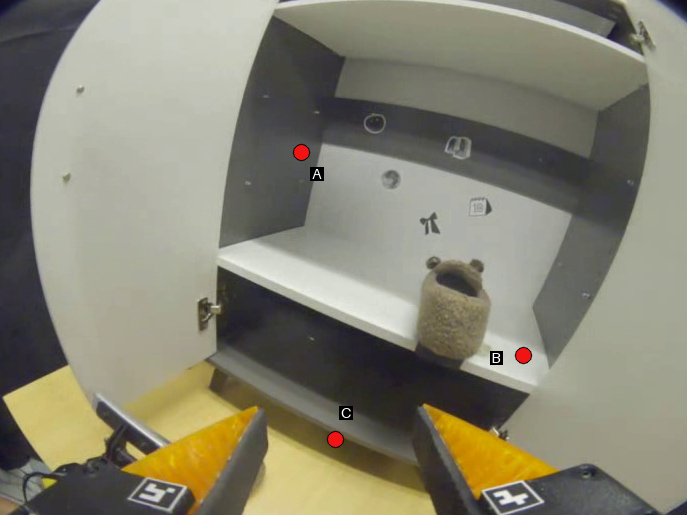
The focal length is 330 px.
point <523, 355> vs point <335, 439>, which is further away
Point <335, 439> is more distant.
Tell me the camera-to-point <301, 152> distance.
0.573 m or so.
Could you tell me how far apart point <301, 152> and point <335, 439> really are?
roughly 0.607 m
